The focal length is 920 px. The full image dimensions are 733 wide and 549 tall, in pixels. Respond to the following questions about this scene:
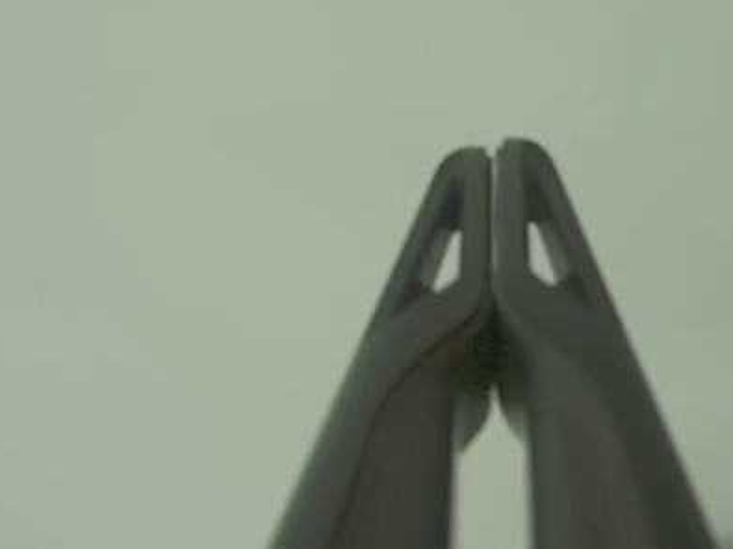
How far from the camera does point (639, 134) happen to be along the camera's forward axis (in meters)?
0.50

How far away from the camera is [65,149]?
48.0 cm

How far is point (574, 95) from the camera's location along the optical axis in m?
0.48

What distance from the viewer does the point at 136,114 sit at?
47.1 centimetres

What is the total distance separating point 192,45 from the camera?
0.45m

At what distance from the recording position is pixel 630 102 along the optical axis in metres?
0.49

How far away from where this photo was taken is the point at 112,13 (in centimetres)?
44.1

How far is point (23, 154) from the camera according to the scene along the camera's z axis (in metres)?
0.48
